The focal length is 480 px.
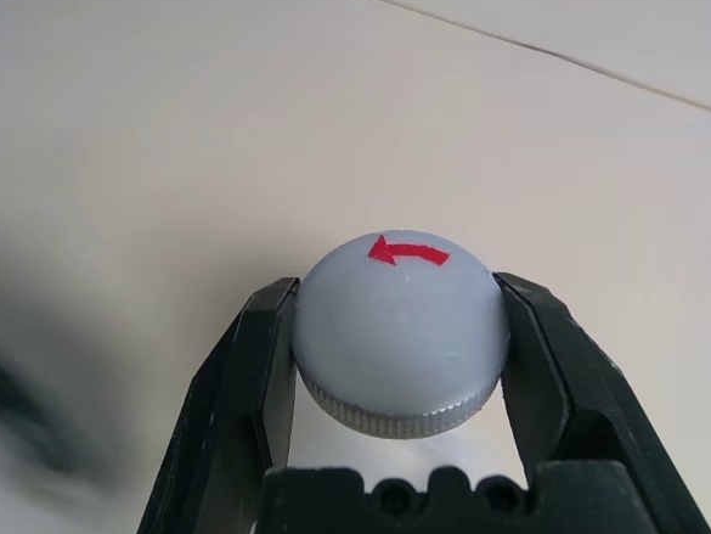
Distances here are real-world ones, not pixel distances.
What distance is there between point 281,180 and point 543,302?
0.761 ft

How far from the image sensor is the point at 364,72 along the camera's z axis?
0.376m

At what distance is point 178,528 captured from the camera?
6.2 centimetres

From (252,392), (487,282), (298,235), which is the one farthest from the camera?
(298,235)

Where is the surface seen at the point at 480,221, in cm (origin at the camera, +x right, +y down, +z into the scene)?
(7.4, -2.7, 28.1)

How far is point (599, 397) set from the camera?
7.8 centimetres

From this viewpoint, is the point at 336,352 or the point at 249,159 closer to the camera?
the point at 336,352

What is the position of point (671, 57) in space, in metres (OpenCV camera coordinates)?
(0.245, -0.162, 0.364)

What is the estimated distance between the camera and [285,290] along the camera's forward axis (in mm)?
116

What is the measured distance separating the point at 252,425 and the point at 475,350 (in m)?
0.051

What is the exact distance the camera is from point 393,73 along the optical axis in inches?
14.66

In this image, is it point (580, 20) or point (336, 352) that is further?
point (580, 20)

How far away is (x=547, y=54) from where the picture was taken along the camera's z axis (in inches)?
14.84

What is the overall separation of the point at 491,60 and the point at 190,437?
380 mm

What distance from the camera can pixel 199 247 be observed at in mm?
280

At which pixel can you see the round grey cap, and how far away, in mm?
[401,331], 104 mm

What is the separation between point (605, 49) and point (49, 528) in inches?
18.34

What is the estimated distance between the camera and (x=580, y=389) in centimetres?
8.0
